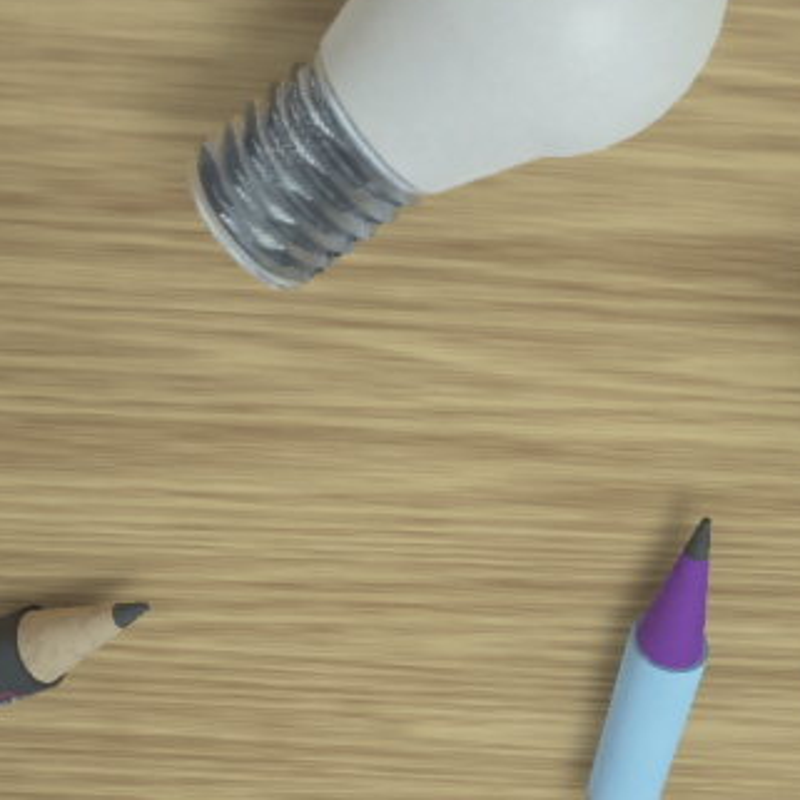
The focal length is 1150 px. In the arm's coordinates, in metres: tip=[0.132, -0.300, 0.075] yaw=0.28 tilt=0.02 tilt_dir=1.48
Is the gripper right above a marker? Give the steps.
Marker: pixel (656, 681)
Where the gripper would land: (370, 237)
Error right in the image: about 0.058 m
Error up in the image: about -0.104 m
Image right, in the arm's axes = (cos(yaw), sin(yaw)) = (cos(0.28), sin(0.28)) = (0.961, 0.276)
Image up, in the arm's axes = (-sin(yaw), cos(yaw)) = (-0.276, 0.961)
Move = error right * image right + error up * image up = 0.058 * (0.961, 0.276) + (-0.104) * (-0.276, 0.961) = (0.084, -0.084) m
Target = tip + move = (0.132, -0.300) + (0.084, -0.084) = (0.216, -0.384) m
Length of the move = sqrt(0.084^2 + (-0.084)^2) = 0.119 m
Lined up (within 0.02 m)? 0.119 >= 0.02, so no
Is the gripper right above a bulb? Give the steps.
Bulb: pixel (477, 46)
Where the gripper would land: (370, 237)
Error right in the image: about 0.013 m
Error up in the image: about 0.051 m
Image right, in the arm's axes = (cos(yaw), sin(yaw)) = (cos(0.28), sin(0.28)) = (0.961, 0.276)
Image up, in the arm's axes = (-sin(yaw), cos(yaw)) = (-0.276, 0.961)
Move = error right * image right + error up * image up = 0.013 * (0.961, 0.276) + 0.051 * (-0.276, 0.961) = (-0.002, 0.053) m
Target = tip + move = (0.132, -0.300) + (-0.002, 0.053) = (0.130, -0.247) m
Length of the move = sqrt((-0.002)^2 + 0.053^2) = 0.053 m
Lined up (within 0.02 m)? 0.053 >= 0.02, so no
